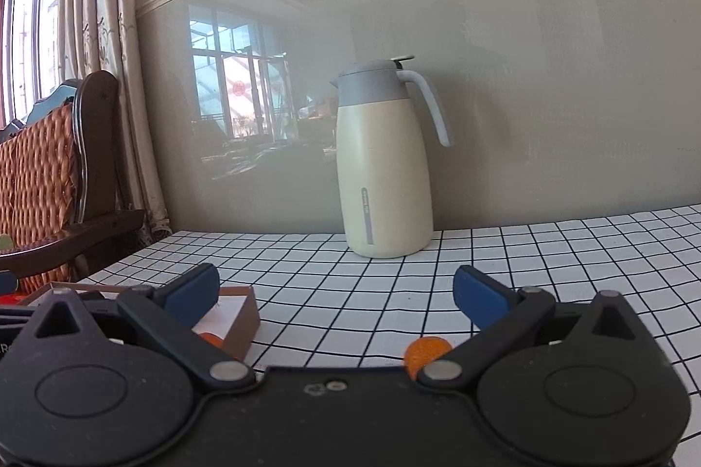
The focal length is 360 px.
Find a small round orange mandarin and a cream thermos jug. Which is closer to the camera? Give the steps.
Small round orange mandarin: pixel (428, 348), depth ≈ 24.5 cm
Cream thermos jug: pixel (379, 147), depth ≈ 47.4 cm
Compare the depths: 24.5 < 47.4
Closer: small round orange mandarin
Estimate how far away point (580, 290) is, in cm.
31.3
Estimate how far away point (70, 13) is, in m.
0.717
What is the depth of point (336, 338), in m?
0.328
